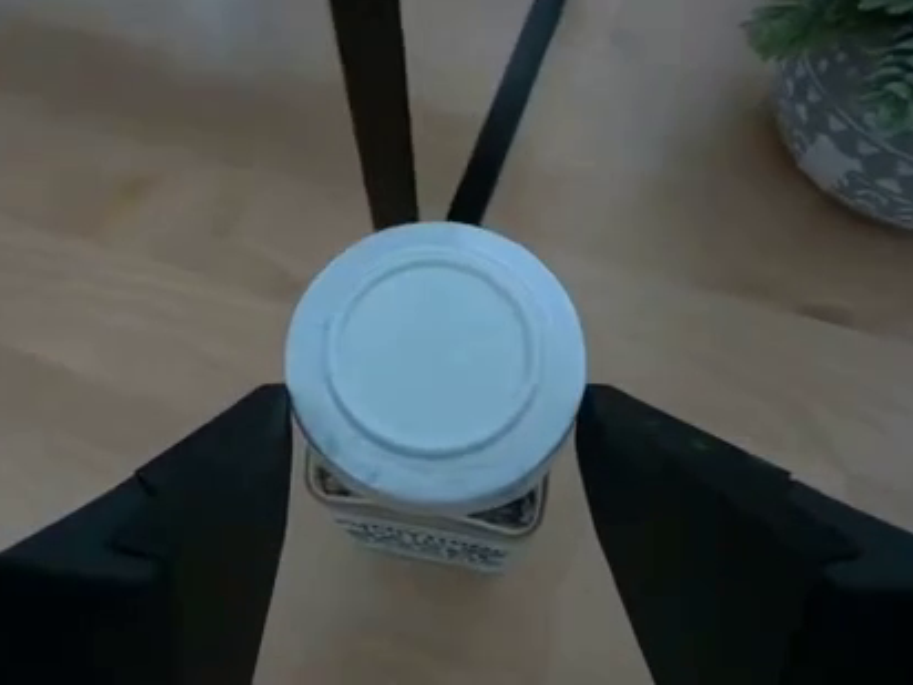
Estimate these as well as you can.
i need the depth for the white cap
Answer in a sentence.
The camera depth at the white cap is 105 millimetres.
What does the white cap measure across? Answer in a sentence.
Edge to edge, the white cap spans 44 millimetres.
